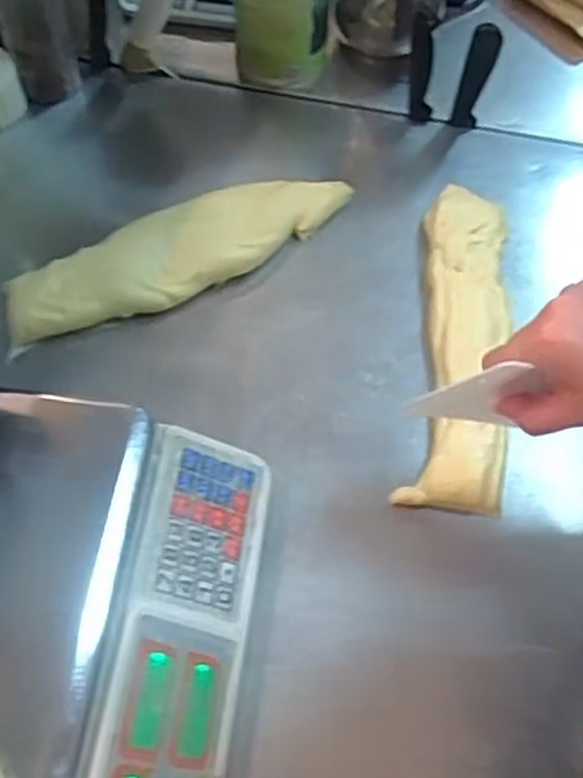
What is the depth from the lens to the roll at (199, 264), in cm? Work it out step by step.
Edges: (9, 335), (347, 184)
Physical span across the line of sight ≈ 34.0 cm
Apparent span = √((347 - 9)² + (335 - 184)²) = 370 px
Focal length ≈ 780 px
Depth = focal length × physical span / apparent span = 780 × 34.0 / 370 = 71.7 cm
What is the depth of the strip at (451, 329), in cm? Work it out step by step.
Edges: (478, 195), (443, 511)
Physical span across the line of sight ≈ 28.5 cm
Apparent span = √((478 - 443)² + (511 - 195)²) = 318 px
Depth = focal length × physical span / apparent span = 780 × 28.5 / 318 = 69.9 cm
